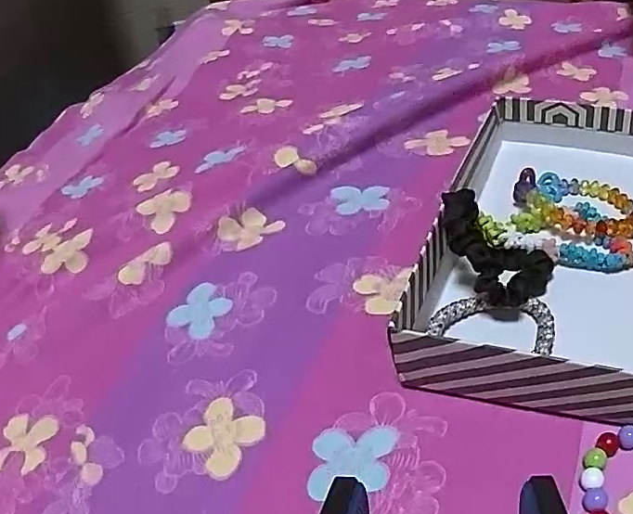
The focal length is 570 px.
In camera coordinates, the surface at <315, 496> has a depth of 8.5 in.
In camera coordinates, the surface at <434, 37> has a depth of 23.6 in.
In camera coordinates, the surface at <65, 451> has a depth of 10.4 in.
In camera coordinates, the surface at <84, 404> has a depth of 11.3 in.
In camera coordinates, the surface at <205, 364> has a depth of 11.4 in.
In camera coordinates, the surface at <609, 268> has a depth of 10.6 in.
